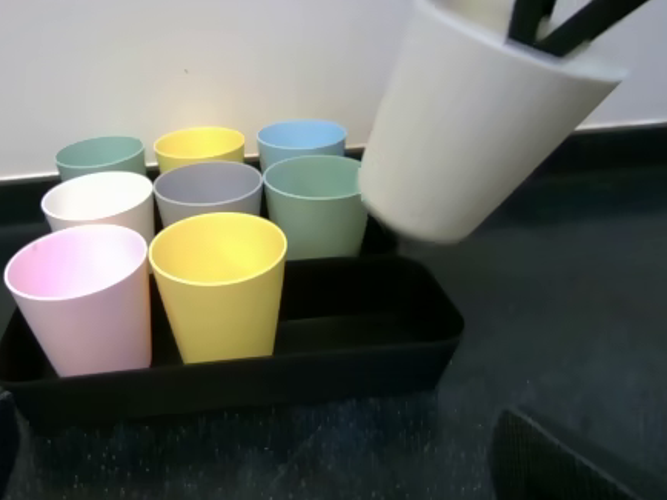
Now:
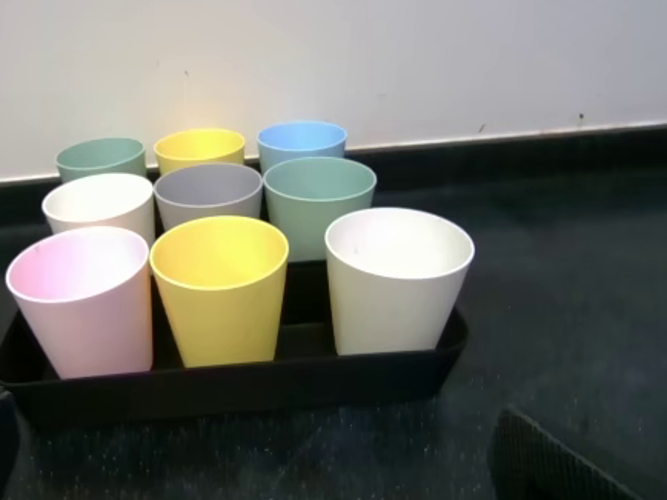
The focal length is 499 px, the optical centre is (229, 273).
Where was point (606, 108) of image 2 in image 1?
[607, 106]
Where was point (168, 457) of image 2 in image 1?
[167, 456]
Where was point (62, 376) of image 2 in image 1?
[61, 374]
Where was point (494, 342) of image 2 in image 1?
[494, 340]
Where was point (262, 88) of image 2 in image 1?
[261, 86]
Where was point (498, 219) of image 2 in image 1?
[501, 219]
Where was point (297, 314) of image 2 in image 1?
[295, 310]
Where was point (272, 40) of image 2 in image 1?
[272, 38]
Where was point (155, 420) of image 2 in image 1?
[154, 419]
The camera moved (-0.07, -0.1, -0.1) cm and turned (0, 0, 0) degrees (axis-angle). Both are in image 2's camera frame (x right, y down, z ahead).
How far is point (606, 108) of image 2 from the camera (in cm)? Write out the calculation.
In image 1: (607, 106)
Lens distortion: small
Corrected for the turn = (607, 106) rotated by (0, 0, 0) degrees = (607, 106)
Shift in y = 106 - 108 = -2 px, too small to triangulate
Estimated depth ~ 52.7 cm
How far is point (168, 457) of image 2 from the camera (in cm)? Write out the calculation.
In image 1: (167, 456)
Lens distortion: small
Corrected for the turn = (167, 456) rotated by (0, 0, 0) degrees = (167, 456)
Shift in x = 167 - 168 = -1 px, too small to triangulate
Estimated depth ~ 27.8 cm
